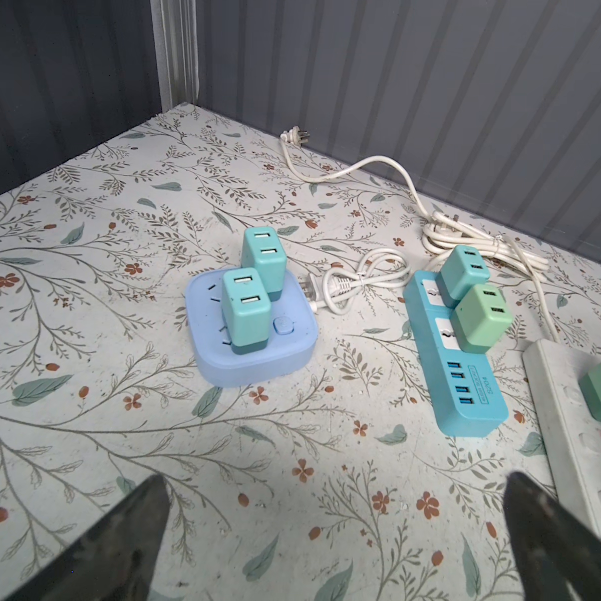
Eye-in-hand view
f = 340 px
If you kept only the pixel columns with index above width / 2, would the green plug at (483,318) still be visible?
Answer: yes
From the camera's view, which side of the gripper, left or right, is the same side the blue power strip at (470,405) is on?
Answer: right
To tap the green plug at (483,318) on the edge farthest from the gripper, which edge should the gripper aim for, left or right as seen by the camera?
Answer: right
